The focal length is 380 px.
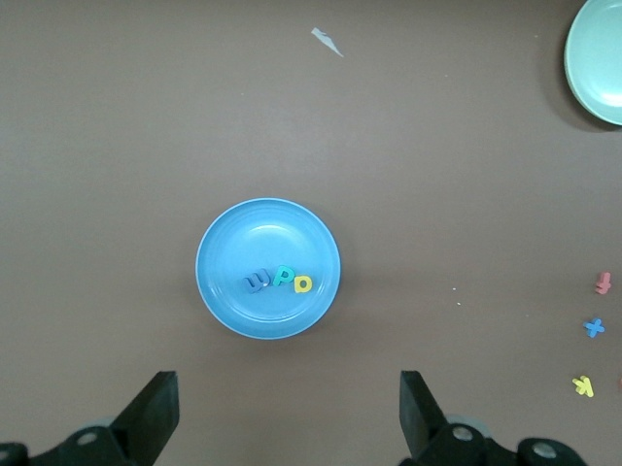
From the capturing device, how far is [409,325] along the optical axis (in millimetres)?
559

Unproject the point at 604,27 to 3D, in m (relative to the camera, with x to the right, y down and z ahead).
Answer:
(0.393, -0.285, 0.509)

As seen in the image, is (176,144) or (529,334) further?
(529,334)

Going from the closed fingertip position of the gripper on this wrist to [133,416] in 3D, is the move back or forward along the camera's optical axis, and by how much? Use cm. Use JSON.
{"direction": "back", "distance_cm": 4.8}

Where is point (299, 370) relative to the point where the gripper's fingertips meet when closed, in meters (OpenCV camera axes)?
(-0.011, 0.136, 0.394)

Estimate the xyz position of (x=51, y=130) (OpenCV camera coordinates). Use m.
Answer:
(-0.358, -0.145, 0.507)

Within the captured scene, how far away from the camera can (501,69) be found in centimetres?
52.4

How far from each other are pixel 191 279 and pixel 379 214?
11.17 inches

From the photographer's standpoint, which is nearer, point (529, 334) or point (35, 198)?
point (35, 198)

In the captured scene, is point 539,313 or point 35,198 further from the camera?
point 539,313

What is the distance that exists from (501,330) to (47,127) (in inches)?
27.94

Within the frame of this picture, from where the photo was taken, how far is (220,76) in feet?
1.671

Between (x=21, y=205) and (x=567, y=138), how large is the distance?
0.776 m

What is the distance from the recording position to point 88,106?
506 mm

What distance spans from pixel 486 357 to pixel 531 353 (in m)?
0.070

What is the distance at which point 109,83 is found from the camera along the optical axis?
0.504m

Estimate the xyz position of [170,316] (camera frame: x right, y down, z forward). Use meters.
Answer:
(-0.207, 0.114, 0.541)

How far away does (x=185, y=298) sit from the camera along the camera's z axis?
54.0cm

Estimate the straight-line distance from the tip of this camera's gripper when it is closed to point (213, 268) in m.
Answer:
0.385

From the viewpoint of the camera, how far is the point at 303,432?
56.9cm

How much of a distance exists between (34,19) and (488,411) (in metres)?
0.849

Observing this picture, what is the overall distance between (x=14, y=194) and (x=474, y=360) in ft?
2.310

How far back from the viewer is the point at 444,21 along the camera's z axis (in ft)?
1.685

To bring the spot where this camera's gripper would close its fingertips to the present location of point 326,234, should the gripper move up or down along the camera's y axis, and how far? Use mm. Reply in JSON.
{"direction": "up", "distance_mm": 66}

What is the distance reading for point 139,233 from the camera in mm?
527
